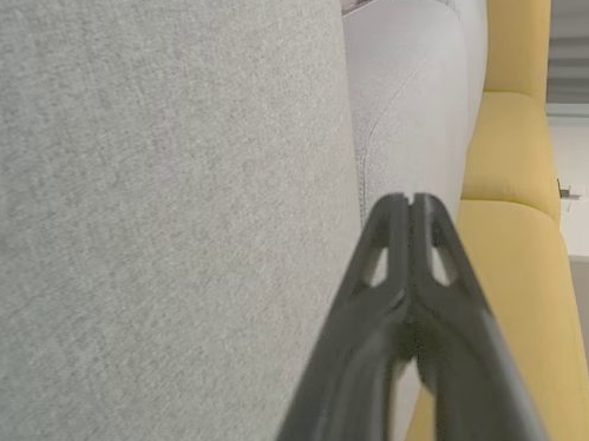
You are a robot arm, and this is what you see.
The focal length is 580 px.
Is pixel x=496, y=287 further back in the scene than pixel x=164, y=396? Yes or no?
yes
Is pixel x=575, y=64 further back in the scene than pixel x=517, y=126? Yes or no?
yes
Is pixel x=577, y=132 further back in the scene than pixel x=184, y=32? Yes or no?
yes
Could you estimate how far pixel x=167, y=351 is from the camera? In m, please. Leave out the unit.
0.21
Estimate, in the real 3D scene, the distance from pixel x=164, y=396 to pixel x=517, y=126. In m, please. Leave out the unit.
2.25
